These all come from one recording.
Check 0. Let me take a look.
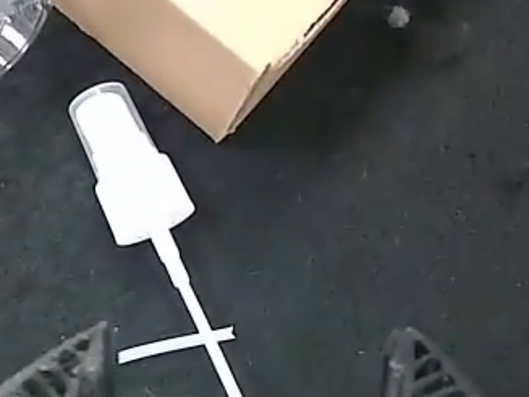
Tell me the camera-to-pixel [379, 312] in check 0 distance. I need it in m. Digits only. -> 0.212
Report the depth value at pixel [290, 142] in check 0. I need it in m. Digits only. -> 0.217
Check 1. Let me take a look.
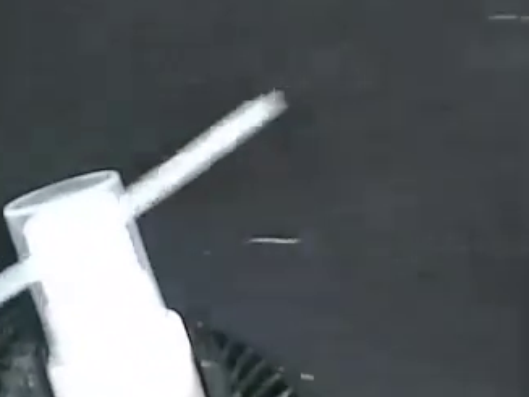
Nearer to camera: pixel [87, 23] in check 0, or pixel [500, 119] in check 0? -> pixel [87, 23] in check 0
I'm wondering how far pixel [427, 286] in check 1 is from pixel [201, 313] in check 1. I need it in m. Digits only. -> 0.050
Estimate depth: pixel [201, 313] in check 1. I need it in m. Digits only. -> 0.153
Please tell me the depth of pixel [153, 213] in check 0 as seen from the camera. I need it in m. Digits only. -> 0.183
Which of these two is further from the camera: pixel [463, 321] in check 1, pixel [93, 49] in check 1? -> pixel [463, 321] in check 1
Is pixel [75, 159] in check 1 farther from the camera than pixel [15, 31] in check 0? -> No
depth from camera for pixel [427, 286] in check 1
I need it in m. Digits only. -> 0.162
